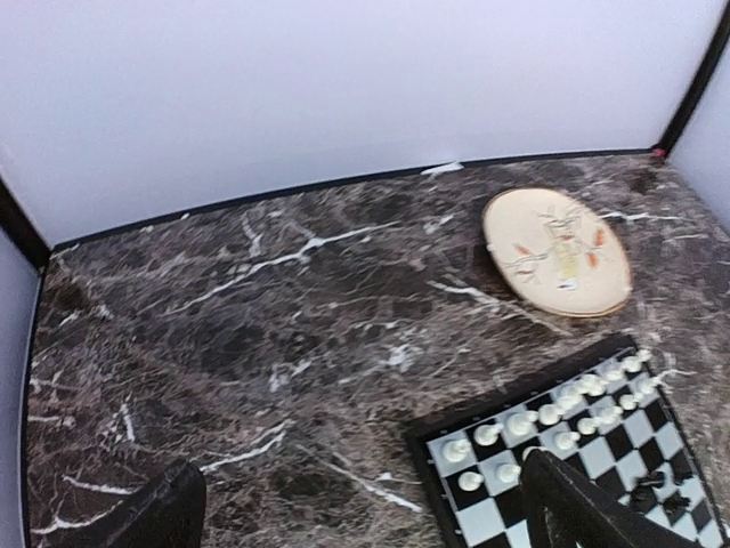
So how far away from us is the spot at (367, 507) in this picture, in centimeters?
28.0
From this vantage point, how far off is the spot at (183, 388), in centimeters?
33.3
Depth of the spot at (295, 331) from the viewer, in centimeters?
37.4
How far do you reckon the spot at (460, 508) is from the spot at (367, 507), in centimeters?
7.4
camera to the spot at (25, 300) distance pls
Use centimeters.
39.0
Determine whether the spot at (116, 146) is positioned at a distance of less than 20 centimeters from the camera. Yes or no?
No.
